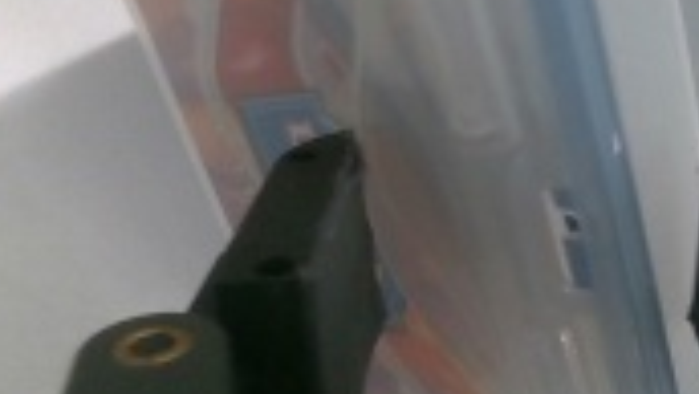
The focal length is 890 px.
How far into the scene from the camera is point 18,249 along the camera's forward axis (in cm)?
14.1

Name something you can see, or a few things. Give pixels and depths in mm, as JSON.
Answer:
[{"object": "container", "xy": [493, 46], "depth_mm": 100}]

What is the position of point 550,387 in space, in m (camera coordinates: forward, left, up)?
(0.126, -0.030, -0.028)

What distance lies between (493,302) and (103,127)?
2.95 inches

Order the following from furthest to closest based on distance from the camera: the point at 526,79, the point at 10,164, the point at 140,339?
the point at 10,164 > the point at 526,79 > the point at 140,339

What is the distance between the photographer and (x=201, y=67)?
0.481ft

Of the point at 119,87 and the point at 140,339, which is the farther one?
the point at 119,87

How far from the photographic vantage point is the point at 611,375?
0.11 metres

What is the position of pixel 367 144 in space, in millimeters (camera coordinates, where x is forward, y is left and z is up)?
(128, -3, 8)

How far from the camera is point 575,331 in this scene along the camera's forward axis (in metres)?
0.12

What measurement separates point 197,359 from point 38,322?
0.07 m

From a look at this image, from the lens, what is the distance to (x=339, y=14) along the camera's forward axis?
117 mm

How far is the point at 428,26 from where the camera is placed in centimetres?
10.4

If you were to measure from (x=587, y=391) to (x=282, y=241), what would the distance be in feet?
0.18

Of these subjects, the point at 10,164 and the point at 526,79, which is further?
the point at 10,164

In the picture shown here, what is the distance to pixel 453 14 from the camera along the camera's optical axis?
3.99 inches

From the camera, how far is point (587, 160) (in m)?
0.10

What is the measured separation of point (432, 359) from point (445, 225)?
0.03 metres
